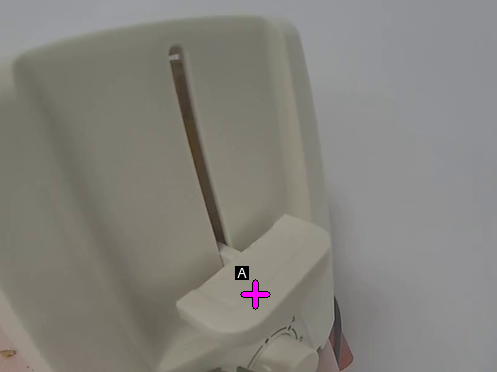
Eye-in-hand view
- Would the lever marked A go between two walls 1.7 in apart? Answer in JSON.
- {"answer": true}
